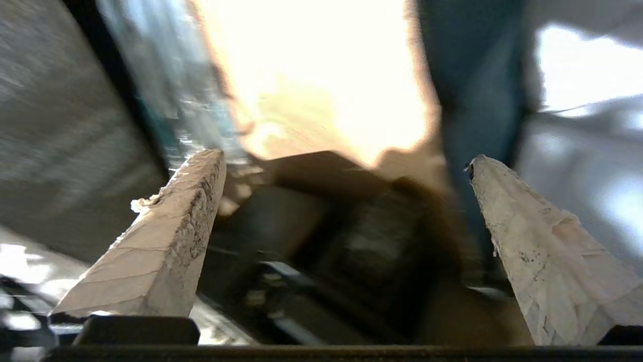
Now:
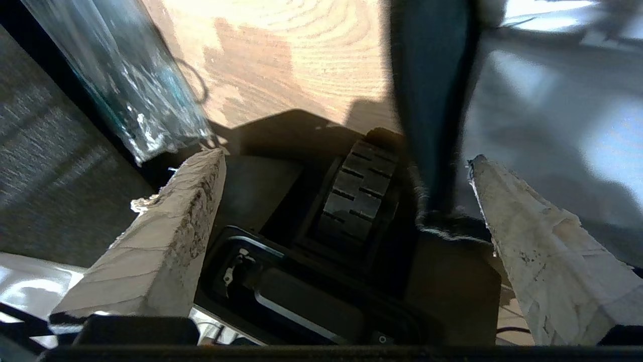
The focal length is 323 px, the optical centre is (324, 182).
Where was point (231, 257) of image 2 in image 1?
[257, 280]
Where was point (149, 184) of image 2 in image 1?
hidden
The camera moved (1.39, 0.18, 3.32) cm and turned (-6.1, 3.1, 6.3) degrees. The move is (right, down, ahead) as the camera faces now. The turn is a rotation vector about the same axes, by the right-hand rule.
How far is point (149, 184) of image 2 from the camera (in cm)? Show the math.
Match in image 1: hidden, so can't triangulate
Depth by eye: about 65.7 cm
